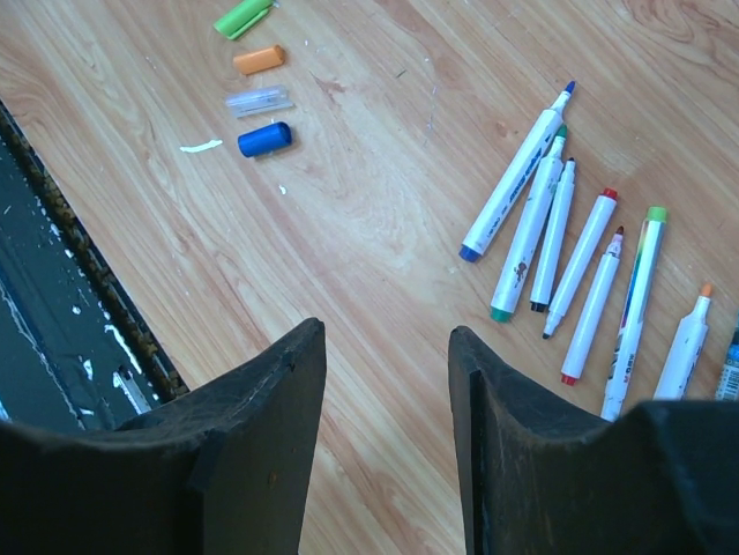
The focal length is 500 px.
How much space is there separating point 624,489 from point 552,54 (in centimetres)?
28.4

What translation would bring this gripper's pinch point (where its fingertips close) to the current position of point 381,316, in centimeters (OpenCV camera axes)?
(0.3, 0.6, 14.9)

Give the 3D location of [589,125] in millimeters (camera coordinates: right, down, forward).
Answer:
(121, -83, 261)

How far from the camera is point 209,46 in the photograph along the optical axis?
347mm

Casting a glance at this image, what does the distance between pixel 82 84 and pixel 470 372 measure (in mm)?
402

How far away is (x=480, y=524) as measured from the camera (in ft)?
0.28

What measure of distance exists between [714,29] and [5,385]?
52.5 cm

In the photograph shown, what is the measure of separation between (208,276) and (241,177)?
0.07 m

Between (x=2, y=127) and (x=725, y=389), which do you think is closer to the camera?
(x=725, y=389)

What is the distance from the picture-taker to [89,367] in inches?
14.63

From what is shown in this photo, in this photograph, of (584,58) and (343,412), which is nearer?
(584,58)

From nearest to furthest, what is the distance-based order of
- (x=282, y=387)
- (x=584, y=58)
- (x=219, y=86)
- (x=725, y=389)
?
(x=282, y=387), (x=725, y=389), (x=584, y=58), (x=219, y=86)

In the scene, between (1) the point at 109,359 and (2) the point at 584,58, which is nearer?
(2) the point at 584,58

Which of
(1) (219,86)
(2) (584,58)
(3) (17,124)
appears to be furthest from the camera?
(3) (17,124)

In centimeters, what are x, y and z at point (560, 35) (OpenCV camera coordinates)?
(10.7, -13.6, 26.8)

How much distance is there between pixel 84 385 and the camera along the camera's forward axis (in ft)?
1.22

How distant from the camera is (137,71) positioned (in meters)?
0.37

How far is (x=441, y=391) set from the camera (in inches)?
11.20

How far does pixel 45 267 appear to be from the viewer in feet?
1.28

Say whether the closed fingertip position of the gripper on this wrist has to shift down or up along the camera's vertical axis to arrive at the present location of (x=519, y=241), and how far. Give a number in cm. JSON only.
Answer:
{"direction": "up", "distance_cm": 3.7}

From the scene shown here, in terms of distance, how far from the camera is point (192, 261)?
0.34 m

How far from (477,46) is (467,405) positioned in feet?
0.81

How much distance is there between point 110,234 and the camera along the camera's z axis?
1.211 feet

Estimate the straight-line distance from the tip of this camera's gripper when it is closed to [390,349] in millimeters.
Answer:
149

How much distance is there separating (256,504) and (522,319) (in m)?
0.21

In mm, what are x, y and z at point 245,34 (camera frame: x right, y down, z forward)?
(-83, -164, 337)

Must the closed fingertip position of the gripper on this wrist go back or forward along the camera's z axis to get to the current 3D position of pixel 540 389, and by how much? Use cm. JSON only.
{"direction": "back", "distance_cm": 5.7}
